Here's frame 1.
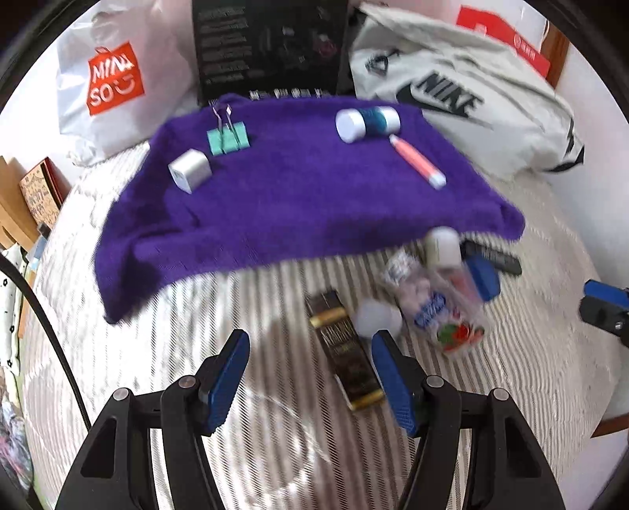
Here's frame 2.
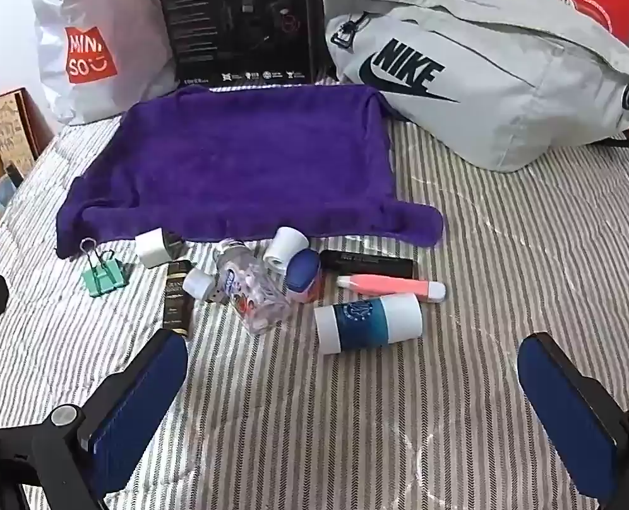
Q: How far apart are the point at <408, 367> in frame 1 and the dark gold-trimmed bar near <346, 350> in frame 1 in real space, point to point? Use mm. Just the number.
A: 56
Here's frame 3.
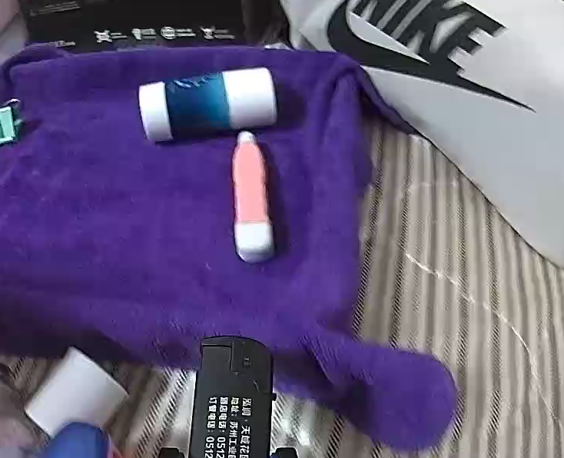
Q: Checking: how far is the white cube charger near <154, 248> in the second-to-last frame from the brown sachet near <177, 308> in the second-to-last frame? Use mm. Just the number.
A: 64
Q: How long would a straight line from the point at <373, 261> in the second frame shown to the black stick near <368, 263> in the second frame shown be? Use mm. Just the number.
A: 5
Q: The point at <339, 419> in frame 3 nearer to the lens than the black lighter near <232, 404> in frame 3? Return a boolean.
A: false
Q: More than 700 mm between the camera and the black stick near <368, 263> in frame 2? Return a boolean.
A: false
